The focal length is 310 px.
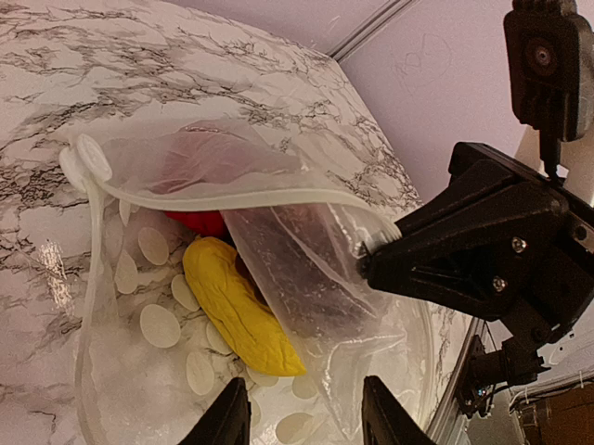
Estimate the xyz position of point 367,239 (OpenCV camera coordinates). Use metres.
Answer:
(0.022, 0.004, 0.106)

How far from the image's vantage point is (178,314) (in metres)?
0.20

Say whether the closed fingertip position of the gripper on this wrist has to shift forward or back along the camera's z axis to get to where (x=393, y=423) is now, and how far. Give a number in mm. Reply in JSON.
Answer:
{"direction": "back", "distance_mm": 29}

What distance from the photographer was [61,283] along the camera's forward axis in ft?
0.51

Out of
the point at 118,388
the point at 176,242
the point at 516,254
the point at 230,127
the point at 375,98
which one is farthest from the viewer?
the point at 375,98

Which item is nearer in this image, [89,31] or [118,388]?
[118,388]

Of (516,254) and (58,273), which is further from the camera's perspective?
(58,273)

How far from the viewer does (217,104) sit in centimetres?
33.1

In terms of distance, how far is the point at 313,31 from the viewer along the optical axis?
607 millimetres

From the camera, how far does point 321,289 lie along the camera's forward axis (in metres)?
0.12

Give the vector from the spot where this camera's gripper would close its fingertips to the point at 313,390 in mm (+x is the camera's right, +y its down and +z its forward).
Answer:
(8, 89, 157)

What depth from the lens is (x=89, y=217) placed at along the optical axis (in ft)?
0.61

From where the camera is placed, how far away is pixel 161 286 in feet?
0.67

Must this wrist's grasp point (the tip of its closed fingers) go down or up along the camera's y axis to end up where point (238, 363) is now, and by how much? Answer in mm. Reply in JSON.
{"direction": "down", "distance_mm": 49}

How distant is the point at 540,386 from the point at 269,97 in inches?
35.21

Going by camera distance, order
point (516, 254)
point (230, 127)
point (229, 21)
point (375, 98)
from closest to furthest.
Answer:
point (516, 254)
point (230, 127)
point (229, 21)
point (375, 98)

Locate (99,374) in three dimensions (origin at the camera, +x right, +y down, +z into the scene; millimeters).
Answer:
(-123, 88, 149)

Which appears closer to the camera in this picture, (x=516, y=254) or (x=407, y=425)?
(x=407, y=425)

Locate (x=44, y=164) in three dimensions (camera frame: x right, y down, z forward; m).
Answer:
(-0.188, -0.047, 0.171)

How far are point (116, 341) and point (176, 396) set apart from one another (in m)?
0.05

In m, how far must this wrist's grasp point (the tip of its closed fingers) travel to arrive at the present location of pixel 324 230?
0.06

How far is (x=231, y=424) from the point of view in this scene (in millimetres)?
71

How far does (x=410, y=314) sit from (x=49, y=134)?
27.4 cm

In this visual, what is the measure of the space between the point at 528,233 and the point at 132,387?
0.23 meters

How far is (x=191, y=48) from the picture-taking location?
0.34 meters

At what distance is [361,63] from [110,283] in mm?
761
